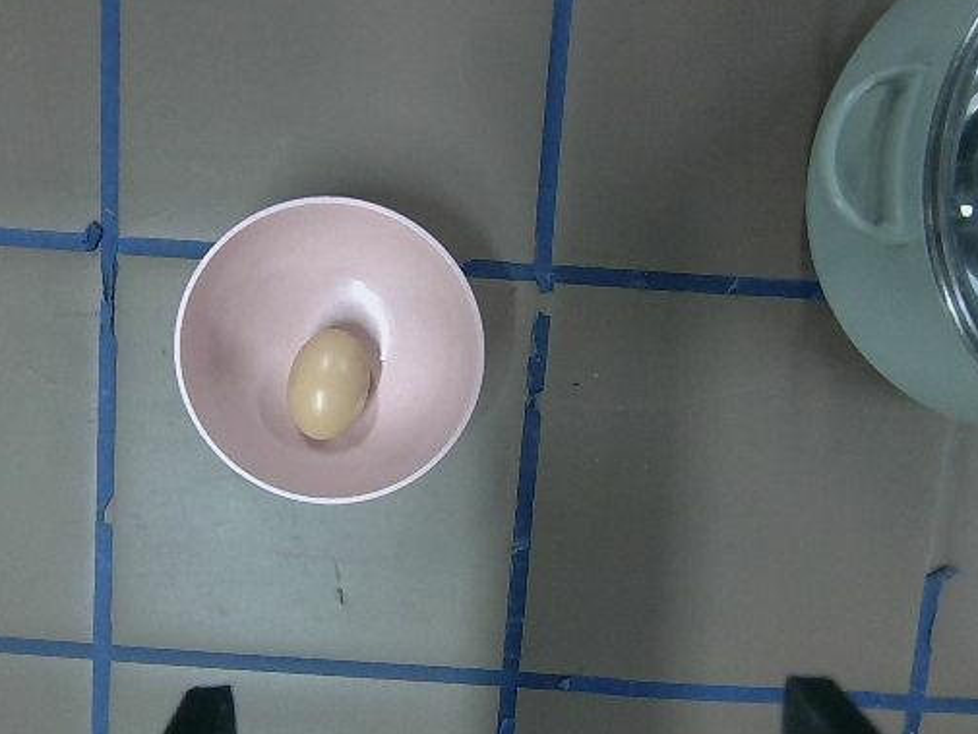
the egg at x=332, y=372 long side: 6 cm.
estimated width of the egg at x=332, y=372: 4 cm.
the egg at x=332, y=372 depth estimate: 46 cm.
